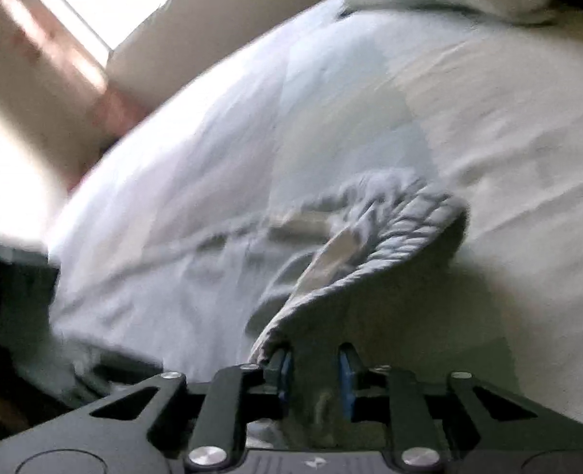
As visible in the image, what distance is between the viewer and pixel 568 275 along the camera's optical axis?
15.8 cm

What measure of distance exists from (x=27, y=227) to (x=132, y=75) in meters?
1.37

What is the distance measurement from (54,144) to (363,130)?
9.873 ft

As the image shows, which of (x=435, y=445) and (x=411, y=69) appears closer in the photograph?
(x=435, y=445)

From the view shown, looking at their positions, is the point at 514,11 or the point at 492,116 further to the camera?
the point at 514,11

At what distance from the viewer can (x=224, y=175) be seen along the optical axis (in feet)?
1.61

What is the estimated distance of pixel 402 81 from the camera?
1.295 feet

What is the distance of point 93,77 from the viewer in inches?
90.09

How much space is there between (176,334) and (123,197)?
54.9cm

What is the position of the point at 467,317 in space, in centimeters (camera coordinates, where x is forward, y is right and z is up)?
(18.2, 9.9, -4.4)

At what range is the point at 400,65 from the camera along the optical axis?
431 mm

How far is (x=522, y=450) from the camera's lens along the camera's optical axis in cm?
4.7

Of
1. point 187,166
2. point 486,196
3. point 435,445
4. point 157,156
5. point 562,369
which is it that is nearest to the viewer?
point 435,445

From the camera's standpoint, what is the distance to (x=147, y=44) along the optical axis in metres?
2.21

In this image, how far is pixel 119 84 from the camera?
2.38 metres

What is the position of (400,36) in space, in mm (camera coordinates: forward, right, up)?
(501, 169, 329)

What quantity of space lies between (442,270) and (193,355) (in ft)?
0.71

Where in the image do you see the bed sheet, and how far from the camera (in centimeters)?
(545, 139), 22.5 centimeters
